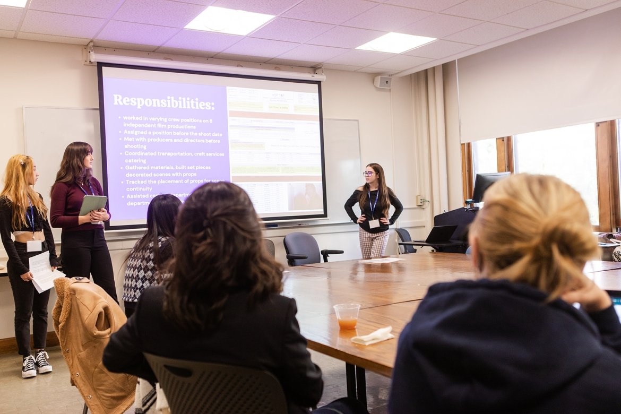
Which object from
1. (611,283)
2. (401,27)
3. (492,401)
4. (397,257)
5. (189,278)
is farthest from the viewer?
(401,27)

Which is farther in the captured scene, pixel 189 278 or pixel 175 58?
pixel 175 58

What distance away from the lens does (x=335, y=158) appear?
20.4 ft

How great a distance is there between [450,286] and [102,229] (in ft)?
12.5

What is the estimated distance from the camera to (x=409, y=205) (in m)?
6.78

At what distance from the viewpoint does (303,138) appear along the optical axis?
594 centimetres

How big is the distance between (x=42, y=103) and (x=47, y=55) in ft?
1.38

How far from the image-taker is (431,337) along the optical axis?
0.82m

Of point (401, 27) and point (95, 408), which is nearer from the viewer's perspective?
point (95, 408)

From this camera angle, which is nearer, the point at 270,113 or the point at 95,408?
the point at 95,408

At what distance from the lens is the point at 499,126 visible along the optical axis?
6.03m

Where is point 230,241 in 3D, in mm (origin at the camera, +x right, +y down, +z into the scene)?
(-184, 80, 1241)

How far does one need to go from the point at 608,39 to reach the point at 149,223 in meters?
4.54

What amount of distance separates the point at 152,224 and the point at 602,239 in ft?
13.4

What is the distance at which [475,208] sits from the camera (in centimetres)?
586

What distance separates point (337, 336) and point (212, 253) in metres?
0.66

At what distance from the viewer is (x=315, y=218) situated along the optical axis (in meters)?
6.00

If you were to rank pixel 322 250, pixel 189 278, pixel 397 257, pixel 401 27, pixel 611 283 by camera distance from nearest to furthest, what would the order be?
pixel 189 278 < pixel 611 283 < pixel 397 257 < pixel 401 27 < pixel 322 250

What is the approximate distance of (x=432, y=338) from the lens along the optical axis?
2.69 ft

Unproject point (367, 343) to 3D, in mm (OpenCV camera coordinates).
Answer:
(168, 403, 1598)

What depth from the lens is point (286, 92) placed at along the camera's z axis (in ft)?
19.2

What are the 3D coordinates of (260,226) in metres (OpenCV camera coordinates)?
(-0.12, 0.05, 1.33)

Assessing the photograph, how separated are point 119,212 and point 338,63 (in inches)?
111
